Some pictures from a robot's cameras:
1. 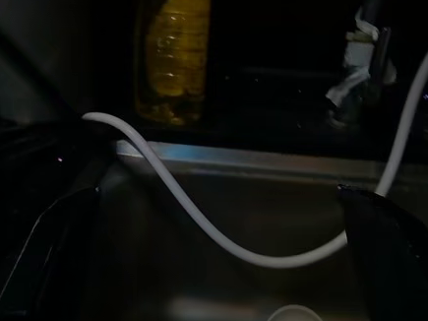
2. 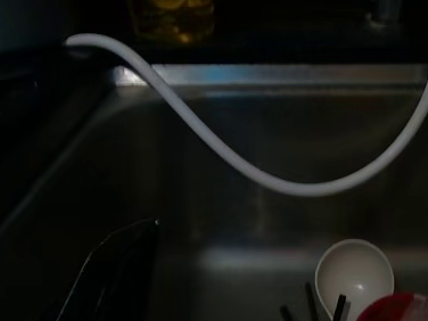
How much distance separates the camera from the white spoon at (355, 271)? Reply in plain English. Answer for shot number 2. Estimated at 0.446 m.
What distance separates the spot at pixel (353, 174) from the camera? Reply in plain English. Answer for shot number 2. The depth is 0.393 m.
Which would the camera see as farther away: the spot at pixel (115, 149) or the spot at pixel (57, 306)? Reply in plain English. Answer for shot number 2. The spot at pixel (115, 149), it's more distant.
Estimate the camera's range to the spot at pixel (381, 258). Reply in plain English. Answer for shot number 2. 0.431 m from the camera.
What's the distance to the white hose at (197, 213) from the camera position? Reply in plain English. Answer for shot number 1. Around 0.403 m.
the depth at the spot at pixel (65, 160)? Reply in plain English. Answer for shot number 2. About 0.319 m from the camera.
